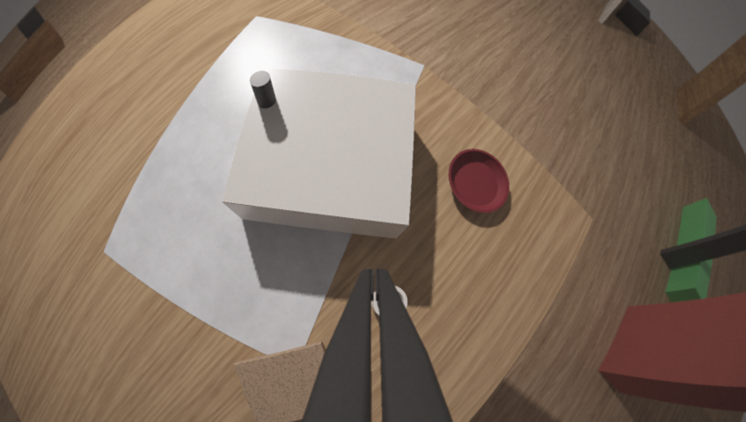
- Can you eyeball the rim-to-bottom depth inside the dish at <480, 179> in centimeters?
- 1.0 cm
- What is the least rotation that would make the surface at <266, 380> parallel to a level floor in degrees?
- 0 deg
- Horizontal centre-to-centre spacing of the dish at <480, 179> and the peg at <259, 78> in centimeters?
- 24.8 cm
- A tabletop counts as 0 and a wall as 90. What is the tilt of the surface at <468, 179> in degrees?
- 0 deg
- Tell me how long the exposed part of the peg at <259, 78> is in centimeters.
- 3.6 cm
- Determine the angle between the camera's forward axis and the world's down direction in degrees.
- 17 deg
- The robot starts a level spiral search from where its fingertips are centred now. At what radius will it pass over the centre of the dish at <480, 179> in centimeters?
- 18.5 cm
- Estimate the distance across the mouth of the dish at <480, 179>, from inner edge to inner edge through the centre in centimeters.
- 7.5 cm
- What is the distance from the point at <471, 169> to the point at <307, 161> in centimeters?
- 19.8 cm
